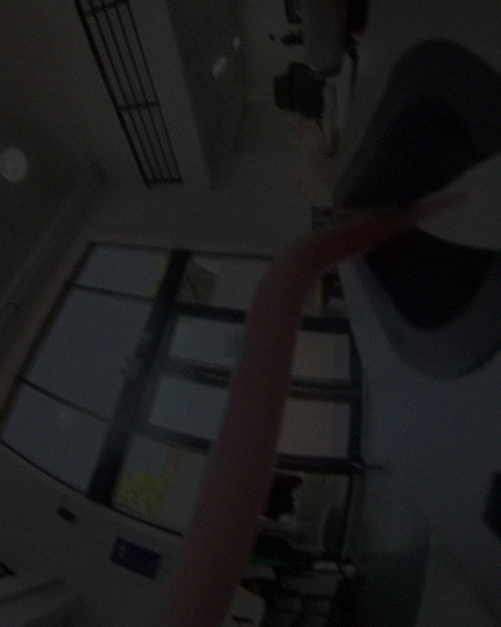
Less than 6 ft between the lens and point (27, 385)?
nope
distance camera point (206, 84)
The depth is 12.6 ft.
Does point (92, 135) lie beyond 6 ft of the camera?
yep
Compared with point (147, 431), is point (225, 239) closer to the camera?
nope
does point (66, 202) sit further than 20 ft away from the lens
nope
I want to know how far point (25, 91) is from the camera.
It's about 8.4 ft away.
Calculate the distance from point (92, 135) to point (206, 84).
Around 8.1 ft.
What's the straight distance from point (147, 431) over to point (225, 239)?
Roughly 9.4 ft in a straight line.
